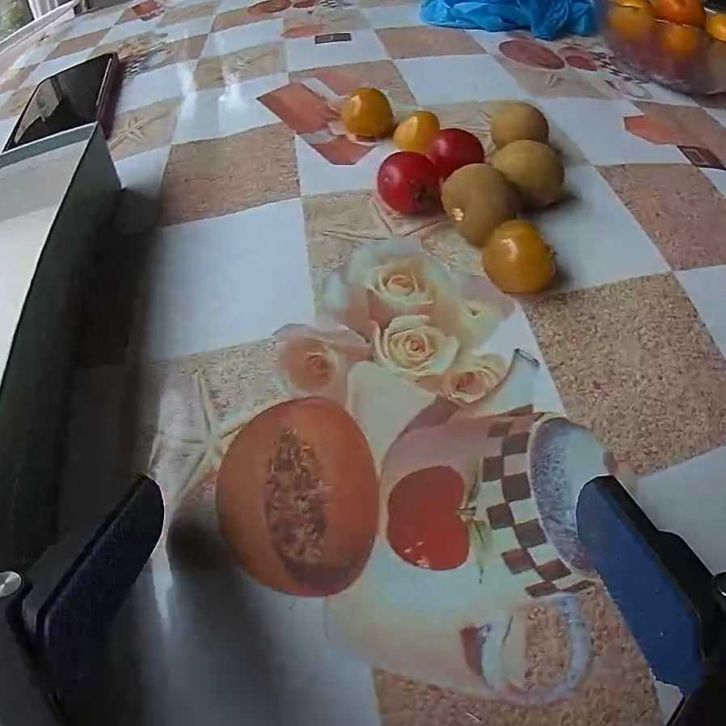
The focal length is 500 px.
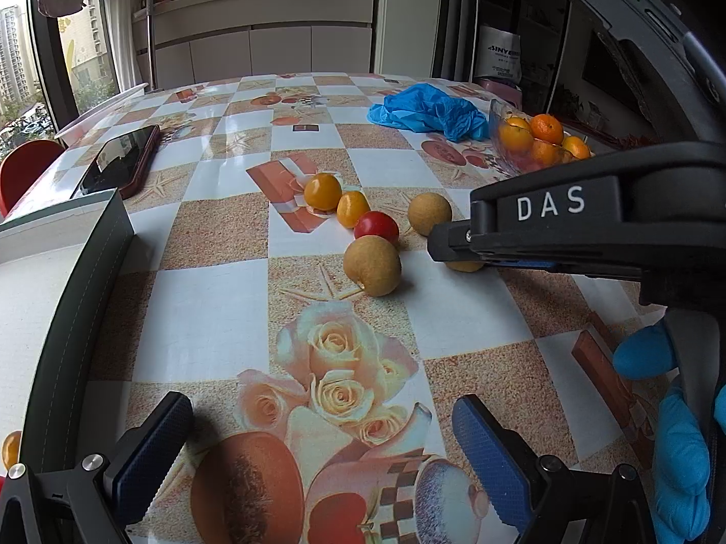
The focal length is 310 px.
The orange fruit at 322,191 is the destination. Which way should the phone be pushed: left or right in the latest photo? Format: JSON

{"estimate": "right"}

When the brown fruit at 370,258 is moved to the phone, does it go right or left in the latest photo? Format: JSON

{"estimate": "left"}

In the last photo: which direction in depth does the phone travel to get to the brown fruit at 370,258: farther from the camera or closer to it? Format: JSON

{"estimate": "closer"}

